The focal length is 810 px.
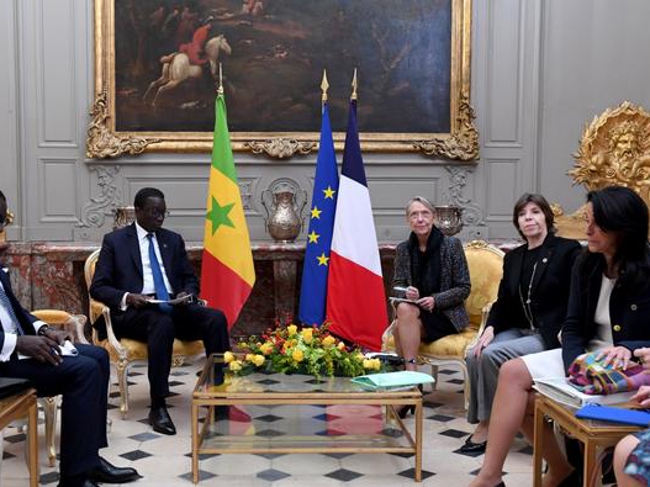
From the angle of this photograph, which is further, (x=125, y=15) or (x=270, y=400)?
(x=125, y=15)

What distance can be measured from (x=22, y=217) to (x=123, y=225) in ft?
3.61

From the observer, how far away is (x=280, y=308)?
704cm

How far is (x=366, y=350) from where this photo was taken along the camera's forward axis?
594 cm

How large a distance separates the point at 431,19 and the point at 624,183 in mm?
2385

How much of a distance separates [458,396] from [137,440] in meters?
2.29

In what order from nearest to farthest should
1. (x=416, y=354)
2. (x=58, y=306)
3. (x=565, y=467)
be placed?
(x=565, y=467)
(x=416, y=354)
(x=58, y=306)

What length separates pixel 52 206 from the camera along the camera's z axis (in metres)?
7.32

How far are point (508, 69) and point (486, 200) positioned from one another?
1.23 meters

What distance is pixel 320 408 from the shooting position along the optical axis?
5.19 metres

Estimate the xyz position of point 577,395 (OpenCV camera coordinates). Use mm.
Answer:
(892, 536, 2917)

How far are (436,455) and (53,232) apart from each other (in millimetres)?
4437

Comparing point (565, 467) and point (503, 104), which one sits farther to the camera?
point (503, 104)

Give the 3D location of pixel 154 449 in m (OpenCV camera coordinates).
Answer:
(-0.93, 1.12, 4.40)

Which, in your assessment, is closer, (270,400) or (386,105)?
(270,400)

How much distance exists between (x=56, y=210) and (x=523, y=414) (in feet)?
16.9

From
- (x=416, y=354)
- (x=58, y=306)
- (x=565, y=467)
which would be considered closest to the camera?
(x=565, y=467)

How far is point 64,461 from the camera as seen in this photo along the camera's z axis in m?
3.46

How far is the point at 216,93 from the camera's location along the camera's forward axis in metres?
7.41

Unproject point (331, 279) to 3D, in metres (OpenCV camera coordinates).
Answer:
(0.04, 0.26, 6.02)

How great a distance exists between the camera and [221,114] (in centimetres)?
629

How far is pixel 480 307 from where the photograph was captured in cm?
555

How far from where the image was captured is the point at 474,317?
5.59 m
